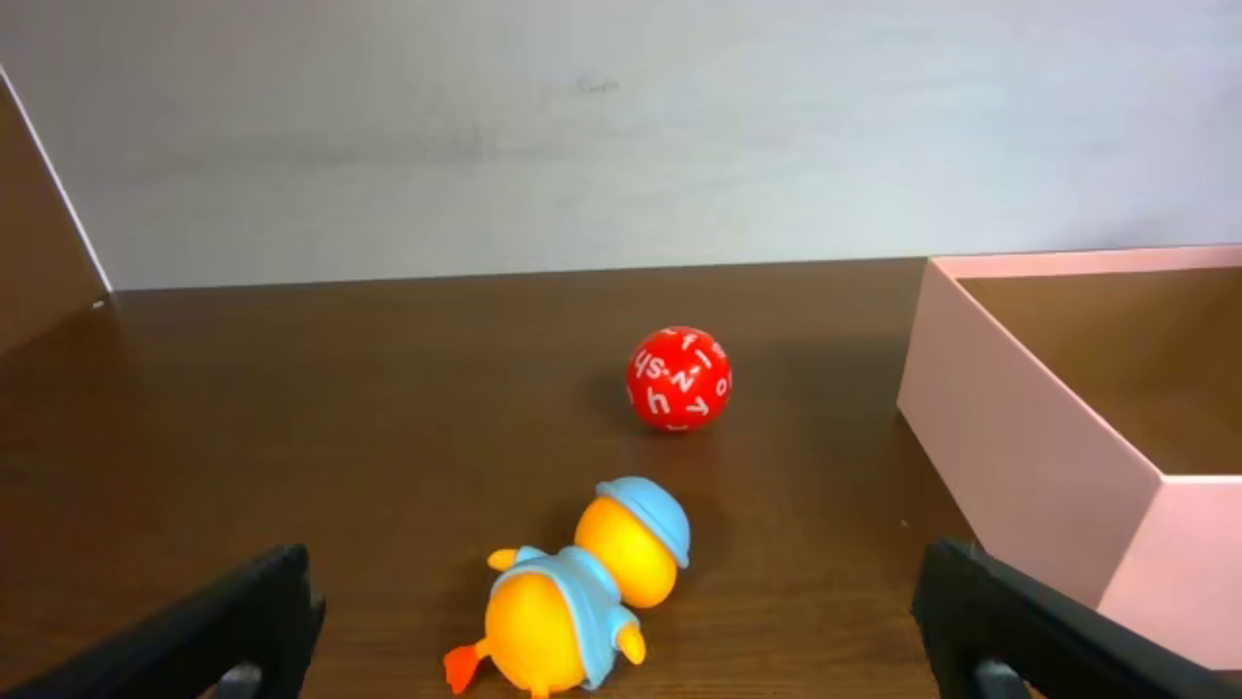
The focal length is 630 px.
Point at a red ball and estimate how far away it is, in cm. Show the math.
Position in the image: (680, 377)
Endpoints: (627, 378), (730, 378)
Size in pixels = 730 - 627 = 103 px
Real size ~ 6.2 cm
Depth = focal length * real size / size in pixels = 630 * 6.2 / 103 = 37.9 cm
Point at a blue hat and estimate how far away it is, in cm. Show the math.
Position in the image: (645, 498)
Endpoints: (617, 479), (688, 542)
Size in pixels = sqrt((688 - 617)**2 + (542 - 479)**2) = 95 px
Real size ~ 4.3 cm
Depth = focal length * real size / size in pixels = 630 * 4.3 / 95 = 28.5 cm
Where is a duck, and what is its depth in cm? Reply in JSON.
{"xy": [557, 618], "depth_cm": 23.9}
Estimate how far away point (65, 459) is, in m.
0.417
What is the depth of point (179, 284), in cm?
66.4
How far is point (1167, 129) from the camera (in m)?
0.566
